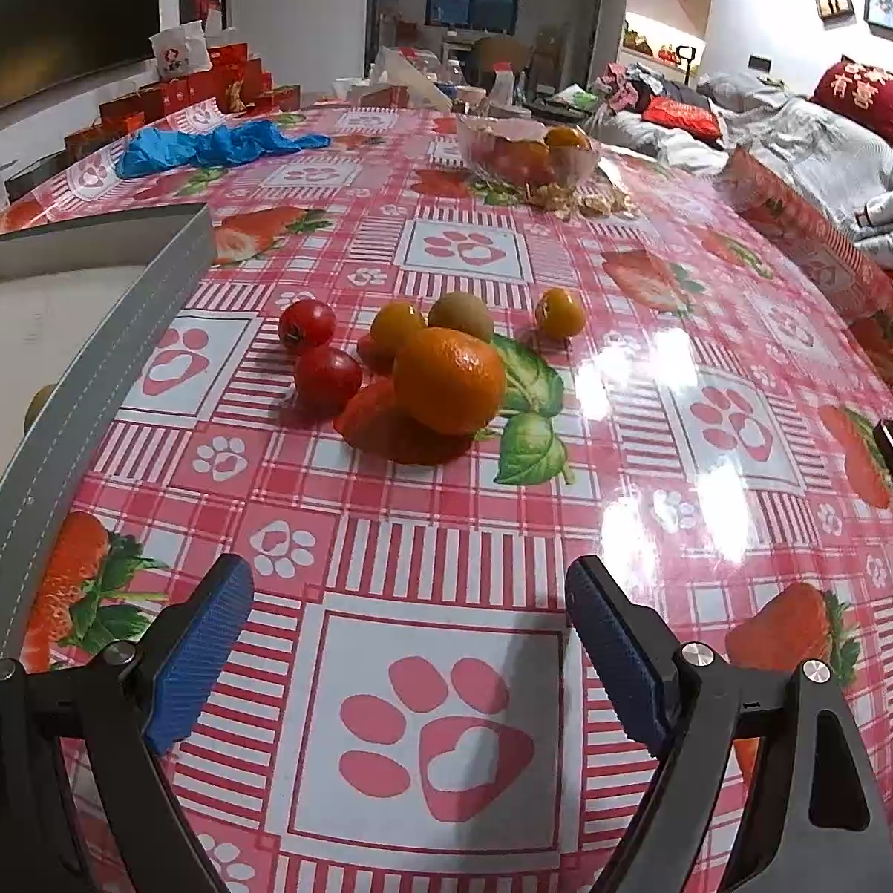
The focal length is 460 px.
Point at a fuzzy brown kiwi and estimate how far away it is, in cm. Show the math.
Location: (459, 317)
Endpoints: (432, 304), (492, 321)
Span in pixels = sqrt((492 - 432)**2 + (321 - 304)**2) = 62 px
True span ~ 2.5 cm
Distance from the camera = focal length * true span / span in pixels = 460 * 2.5 / 62 = 18.5 cm
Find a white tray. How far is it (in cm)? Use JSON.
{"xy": [106, 373], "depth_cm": 14.6}
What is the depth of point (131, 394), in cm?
16.4
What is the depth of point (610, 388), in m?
0.18
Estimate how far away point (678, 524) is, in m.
0.14
